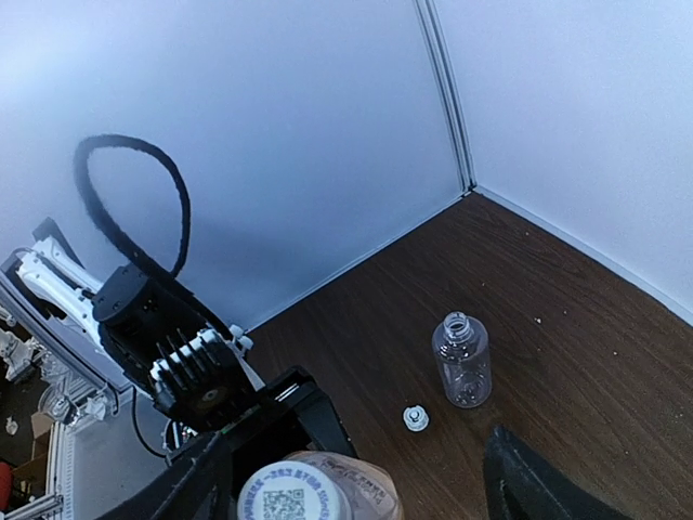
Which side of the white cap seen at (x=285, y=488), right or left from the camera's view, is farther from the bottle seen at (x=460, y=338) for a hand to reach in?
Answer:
left
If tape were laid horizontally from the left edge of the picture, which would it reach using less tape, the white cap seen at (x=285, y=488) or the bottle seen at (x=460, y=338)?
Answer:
the white cap
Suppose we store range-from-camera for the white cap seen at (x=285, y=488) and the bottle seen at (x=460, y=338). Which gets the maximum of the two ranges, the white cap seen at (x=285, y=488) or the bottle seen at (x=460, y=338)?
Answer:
the bottle
